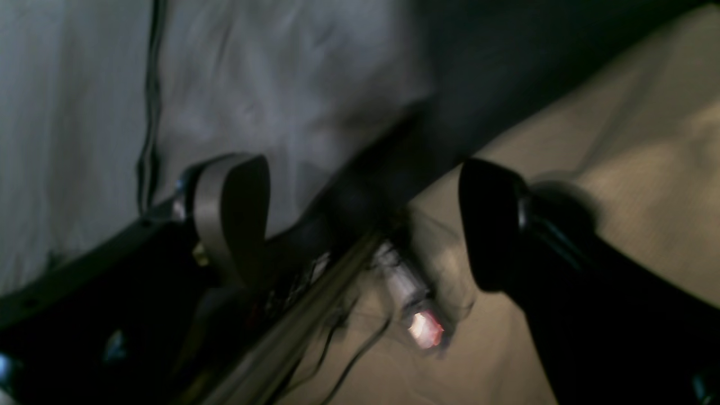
(1) Tell me how far into the scene the spot at x=262, y=98 sits, measured from the camera.
[A] 77 millimeters [B] 149 millimeters
Solution: B
(2) distance camera the spot at x=158, y=84
[A] 171 millimeters [B] 1192 millimeters [C] 327 millimeters [D] 624 millimeters
Solution: A
(3) Q: distance between the spot at x=231, y=114 and the spot at x=316, y=27?
[A] 63 millimeters [B] 38 millimeters
Solution: A
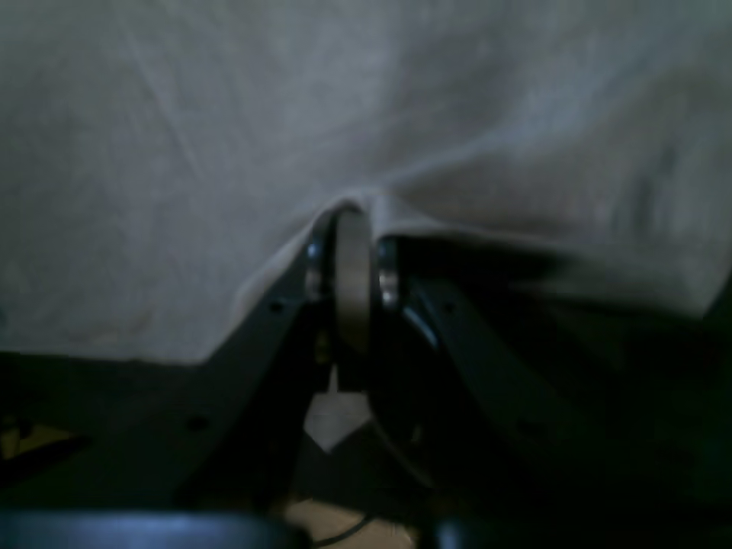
(4) Tell me how far into the scene the spot at x=215, y=407 sits, measured from the camera.
[A] 88 millimeters [B] 60 millimeters [C] 41 millimeters [D] 28 millimeters
Solution: B
(5) distance camera the spot at x=526, y=409
[A] 60 millimeters [B] 88 millimeters [C] 41 millimeters
Solution: A
(6) Q: distance between the spot at x=215, y=407 and the spot at x=258, y=345?
[A] 32 millimeters [B] 67 millimeters [C] 15 millimeters
Solution: C
